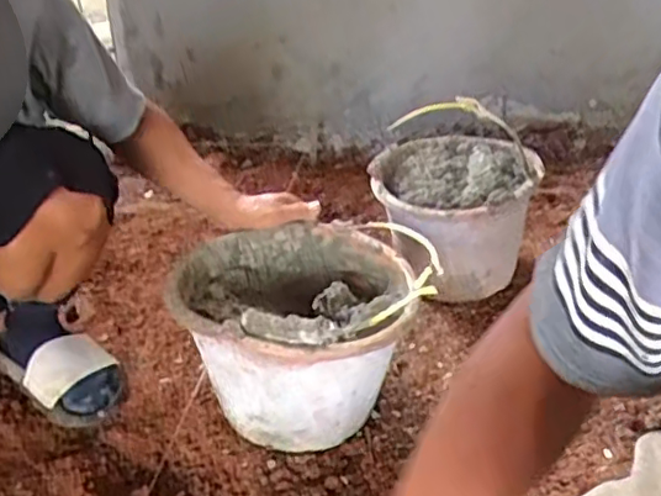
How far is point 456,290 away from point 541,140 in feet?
2.559

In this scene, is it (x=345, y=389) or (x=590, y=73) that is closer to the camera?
(x=345, y=389)

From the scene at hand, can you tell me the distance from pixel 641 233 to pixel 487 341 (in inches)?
7.37

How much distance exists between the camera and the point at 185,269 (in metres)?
0.807

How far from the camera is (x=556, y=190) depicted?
1392 millimetres

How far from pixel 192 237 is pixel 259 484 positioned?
641 millimetres

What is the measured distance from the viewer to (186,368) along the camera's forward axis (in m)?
0.934

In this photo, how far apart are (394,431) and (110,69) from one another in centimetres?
51.9

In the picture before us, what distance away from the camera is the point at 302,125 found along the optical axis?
1.749 metres

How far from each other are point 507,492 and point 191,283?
469 mm

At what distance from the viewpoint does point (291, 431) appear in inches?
30.36

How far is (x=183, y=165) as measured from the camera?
874 mm

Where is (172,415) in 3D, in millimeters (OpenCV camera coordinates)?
(-201, 212, 870)

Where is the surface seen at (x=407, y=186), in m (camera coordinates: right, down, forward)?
(0.113, -0.090, 1.009)

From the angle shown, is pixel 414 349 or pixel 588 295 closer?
pixel 588 295

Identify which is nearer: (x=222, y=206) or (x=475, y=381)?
(x=475, y=381)

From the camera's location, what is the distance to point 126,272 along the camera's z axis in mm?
1189

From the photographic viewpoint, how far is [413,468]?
0.463 meters

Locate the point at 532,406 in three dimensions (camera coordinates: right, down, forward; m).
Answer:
(0.131, 0.103, 0.447)

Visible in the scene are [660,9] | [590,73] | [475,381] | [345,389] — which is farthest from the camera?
[590,73]

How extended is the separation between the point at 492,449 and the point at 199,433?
48.1cm

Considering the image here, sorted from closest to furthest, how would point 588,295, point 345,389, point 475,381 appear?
point 588,295, point 475,381, point 345,389

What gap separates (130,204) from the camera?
1.503m
